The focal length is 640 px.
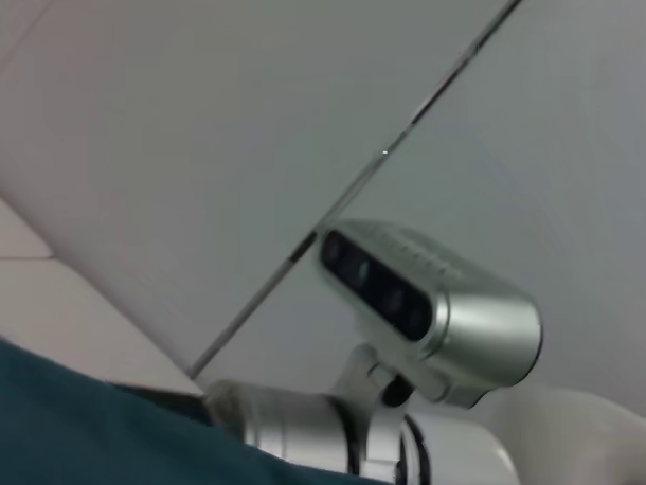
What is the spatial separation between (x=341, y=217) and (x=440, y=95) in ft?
0.514

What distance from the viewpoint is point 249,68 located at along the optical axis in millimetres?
672

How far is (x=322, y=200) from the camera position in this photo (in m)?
0.663

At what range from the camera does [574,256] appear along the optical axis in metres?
0.633

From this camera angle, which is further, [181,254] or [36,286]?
[181,254]

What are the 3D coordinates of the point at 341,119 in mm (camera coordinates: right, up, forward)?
(19, 126, 661)

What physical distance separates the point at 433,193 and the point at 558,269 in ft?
0.464

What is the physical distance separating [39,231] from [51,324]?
7.34 inches

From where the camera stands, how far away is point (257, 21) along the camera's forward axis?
0.671 meters

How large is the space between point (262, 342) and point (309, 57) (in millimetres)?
298

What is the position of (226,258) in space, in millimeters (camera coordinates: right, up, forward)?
(-102, -17, 675)

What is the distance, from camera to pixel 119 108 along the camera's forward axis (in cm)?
68.9

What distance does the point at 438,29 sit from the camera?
64.9cm

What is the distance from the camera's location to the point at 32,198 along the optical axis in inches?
27.63

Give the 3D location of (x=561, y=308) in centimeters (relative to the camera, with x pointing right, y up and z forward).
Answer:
(23.2, -6.5, 63.5)

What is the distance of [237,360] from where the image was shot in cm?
67.2

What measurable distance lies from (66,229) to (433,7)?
44.7 centimetres

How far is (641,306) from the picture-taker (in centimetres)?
62.7

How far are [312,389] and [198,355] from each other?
0.125 meters

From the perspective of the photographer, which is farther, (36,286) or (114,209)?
(114,209)
